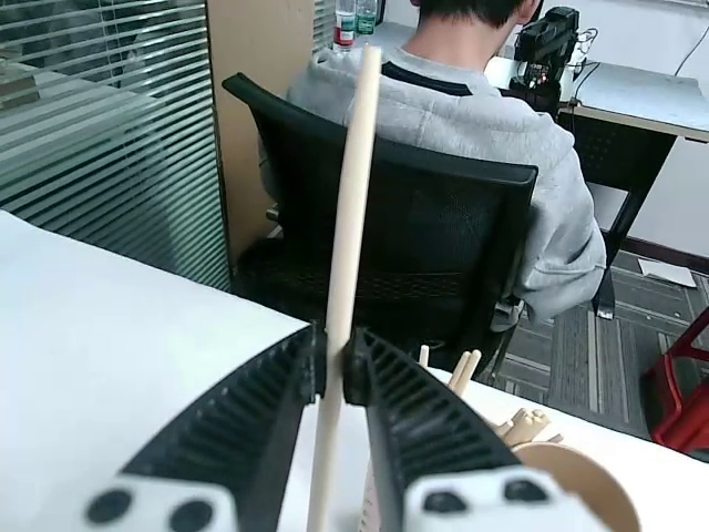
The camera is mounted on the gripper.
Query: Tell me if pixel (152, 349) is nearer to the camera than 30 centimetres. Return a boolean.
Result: False
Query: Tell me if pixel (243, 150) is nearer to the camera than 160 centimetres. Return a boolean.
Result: True
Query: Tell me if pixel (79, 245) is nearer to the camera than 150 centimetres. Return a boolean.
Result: True
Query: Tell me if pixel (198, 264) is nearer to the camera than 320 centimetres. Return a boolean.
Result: True
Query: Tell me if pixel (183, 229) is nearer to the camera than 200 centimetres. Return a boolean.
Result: True
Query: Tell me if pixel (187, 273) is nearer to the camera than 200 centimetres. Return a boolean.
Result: True
